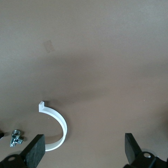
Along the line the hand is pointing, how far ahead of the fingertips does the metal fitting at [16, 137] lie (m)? 0.269 metres
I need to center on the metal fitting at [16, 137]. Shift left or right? left
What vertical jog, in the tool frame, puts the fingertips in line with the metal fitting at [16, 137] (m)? down by 0.135 metres
